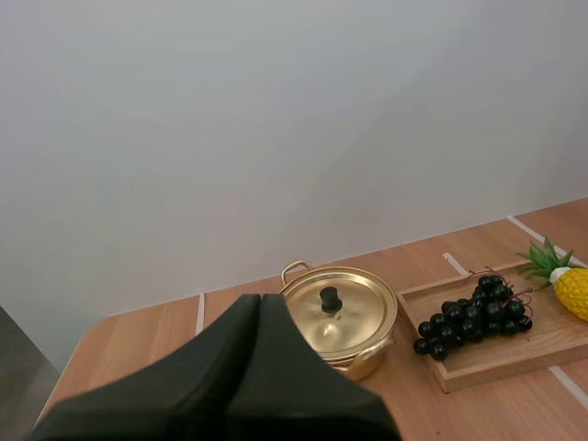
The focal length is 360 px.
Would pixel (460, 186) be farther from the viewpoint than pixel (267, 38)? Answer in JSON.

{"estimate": true}

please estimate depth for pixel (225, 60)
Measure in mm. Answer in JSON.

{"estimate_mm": 499}

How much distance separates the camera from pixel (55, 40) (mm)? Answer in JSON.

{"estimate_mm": 456}

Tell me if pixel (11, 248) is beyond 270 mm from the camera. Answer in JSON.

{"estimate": true}

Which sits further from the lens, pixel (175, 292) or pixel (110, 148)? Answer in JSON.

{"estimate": "pixel (175, 292)"}

